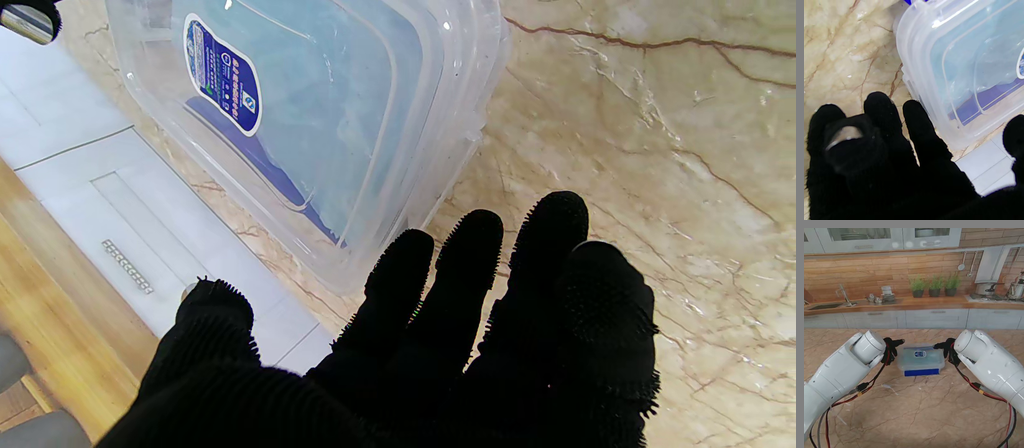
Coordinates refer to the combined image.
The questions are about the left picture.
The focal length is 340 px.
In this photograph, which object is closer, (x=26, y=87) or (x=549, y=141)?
(x=549, y=141)

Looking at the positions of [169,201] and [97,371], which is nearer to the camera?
[97,371]

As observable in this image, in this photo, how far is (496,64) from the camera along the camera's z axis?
15.1cm

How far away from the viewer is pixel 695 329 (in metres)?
0.15

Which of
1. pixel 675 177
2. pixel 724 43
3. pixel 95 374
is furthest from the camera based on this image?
pixel 95 374

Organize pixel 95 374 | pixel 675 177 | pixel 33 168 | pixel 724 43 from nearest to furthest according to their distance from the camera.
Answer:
pixel 724 43 → pixel 675 177 → pixel 95 374 → pixel 33 168

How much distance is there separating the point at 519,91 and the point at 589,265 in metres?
0.10

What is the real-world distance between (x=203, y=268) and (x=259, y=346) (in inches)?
4.27

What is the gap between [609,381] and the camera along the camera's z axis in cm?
7.0

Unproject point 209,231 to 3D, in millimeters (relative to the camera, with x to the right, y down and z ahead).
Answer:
(-212, -6, 401)

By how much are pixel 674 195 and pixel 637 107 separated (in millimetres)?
39

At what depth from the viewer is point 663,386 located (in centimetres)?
17.4

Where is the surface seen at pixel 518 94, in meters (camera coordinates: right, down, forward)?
(0.058, -0.063, 0.152)

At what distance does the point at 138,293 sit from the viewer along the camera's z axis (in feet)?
1.12

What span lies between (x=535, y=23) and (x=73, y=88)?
56.3 centimetres

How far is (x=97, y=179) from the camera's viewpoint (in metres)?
0.39

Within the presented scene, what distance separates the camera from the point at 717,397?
0.16 meters

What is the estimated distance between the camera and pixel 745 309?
13.8 cm

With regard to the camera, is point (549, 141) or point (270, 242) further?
point (270, 242)

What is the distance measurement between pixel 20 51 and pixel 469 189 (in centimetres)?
61.8

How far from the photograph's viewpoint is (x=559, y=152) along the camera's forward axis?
0.15 metres

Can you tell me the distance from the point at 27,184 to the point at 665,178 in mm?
549

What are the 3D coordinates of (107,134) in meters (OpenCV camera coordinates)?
(-0.348, -0.126, 0.417)
